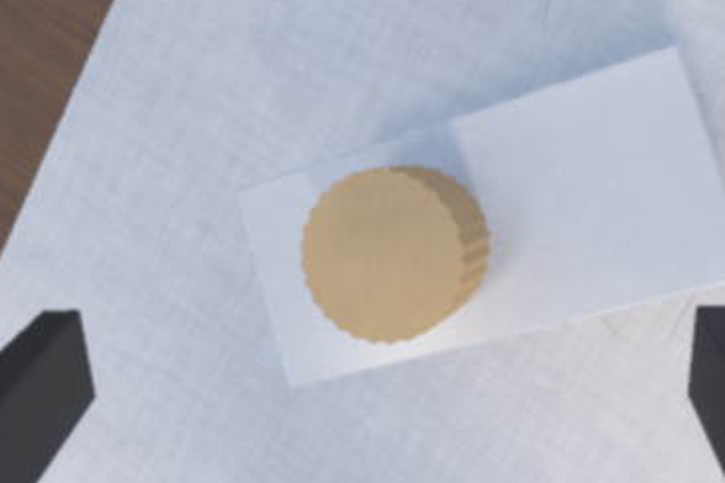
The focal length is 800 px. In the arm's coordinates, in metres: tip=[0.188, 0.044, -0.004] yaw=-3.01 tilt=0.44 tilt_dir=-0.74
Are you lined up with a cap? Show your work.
Cap: pixel (393, 252)
Where the gripper would land: (491, 281)
Error right in the picture ≈ -0.015 m
Error up in the picture ≈ 0.009 m
Picture right, in the arm's axes = (cos(yaw), sin(yaw)) = (cos(-3.01), sin(-3.01)) = (-0.991, -0.131)
Picture up, in the arm's axes = (-sin(yaw), cos(yaw)) = (0.131, -0.991)
Move = error right · picture right + error up · picture up = -0.015 · (-0.991, -0.131) + 0.009 · (0.131, -0.991) = (0.016, -0.007) m
New position = tip + move = (0.188, 0.044) + (0.016, -0.007) = (0.204, 0.037) m
Distance to move = √(0.016² + (-0.007)²) = 0.017 m
Lined up (within 0.02 m)? 0.017 < 0.02, so yes
